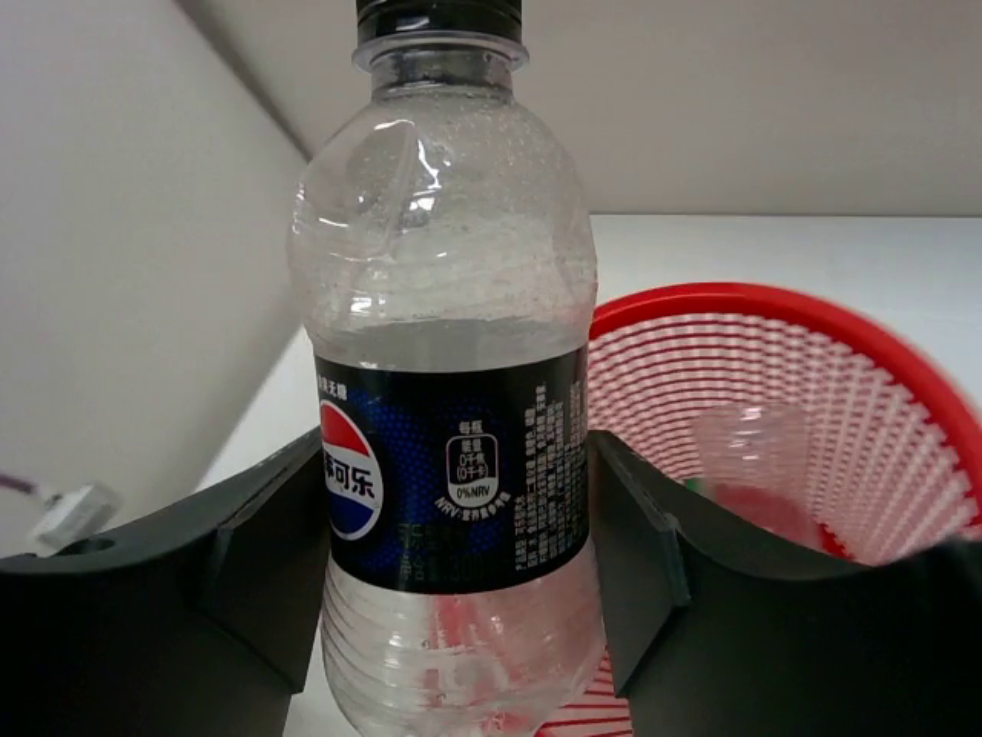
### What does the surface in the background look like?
It is a plain white surface with pale, smooth walls rising around it.

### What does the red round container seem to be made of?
It seems to be made of plastic, with many small openings in its sides.

### How far sideways must you move the gripper to be aligned with the bin at pixel (860, 384)? Give it in cm.
right: 18.1cm

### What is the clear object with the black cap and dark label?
It is a plastic drink bottle with a Pepsi-style cola label in Chinese.

### Along the approach direction, how far is the bin at pixel (860, 384) past the fingertips? Give it in cm.
9.6cm

